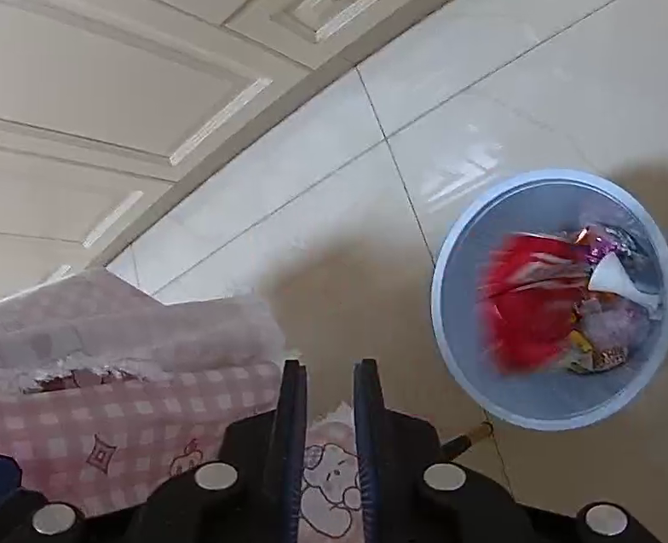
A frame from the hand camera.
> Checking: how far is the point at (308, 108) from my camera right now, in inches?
About 39 inches from the camera.
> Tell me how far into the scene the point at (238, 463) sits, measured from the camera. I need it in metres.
0.09 metres, roughly.
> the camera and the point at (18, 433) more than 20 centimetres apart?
yes
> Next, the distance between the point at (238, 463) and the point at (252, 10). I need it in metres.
My estimate is 0.74 metres.
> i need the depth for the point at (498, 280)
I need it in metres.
Roughly 0.61 metres from the viewpoint.
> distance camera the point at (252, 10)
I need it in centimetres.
Looks like 69 centimetres.
